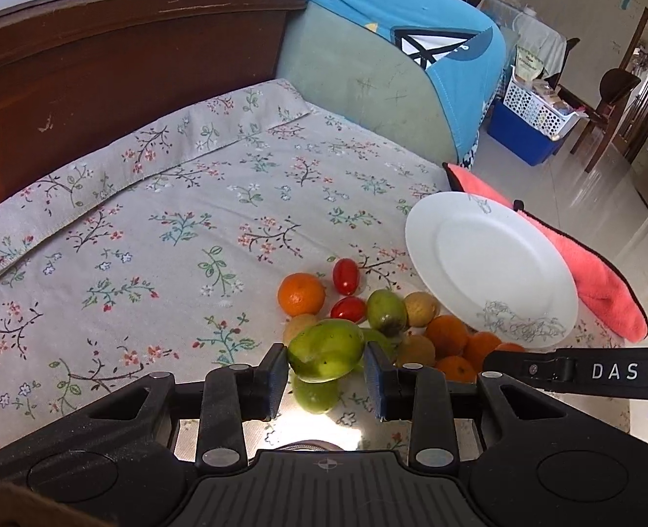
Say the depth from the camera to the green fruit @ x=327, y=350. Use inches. roughly 5.7 in
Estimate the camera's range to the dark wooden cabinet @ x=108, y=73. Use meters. roughly 0.245 m
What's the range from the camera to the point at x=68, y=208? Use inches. roughly 9.5 in
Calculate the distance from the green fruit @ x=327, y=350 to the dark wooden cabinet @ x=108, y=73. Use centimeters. roughly 29.2 cm
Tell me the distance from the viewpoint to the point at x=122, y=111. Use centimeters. roughly 28.5 cm
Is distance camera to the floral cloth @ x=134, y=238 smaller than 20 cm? no
